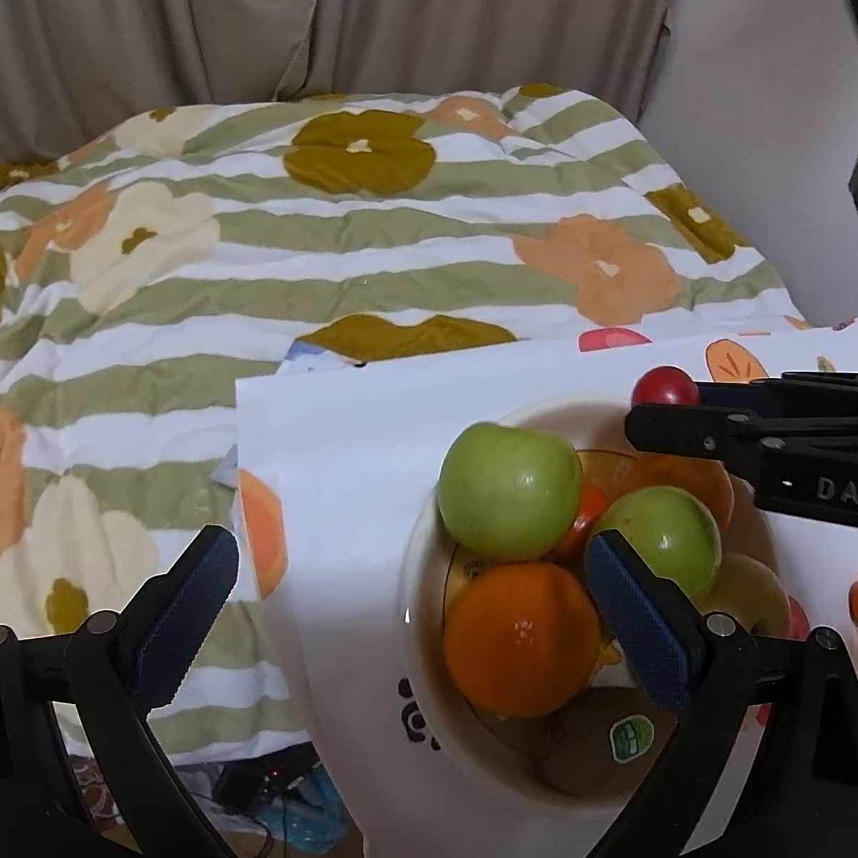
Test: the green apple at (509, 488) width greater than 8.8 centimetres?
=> No
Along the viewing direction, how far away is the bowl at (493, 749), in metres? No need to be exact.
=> It's about 0.13 metres away.
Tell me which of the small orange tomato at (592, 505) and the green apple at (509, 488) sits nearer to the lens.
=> The green apple.
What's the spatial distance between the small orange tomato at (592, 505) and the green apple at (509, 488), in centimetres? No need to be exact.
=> Roughly 6 centimetres in a straight line.
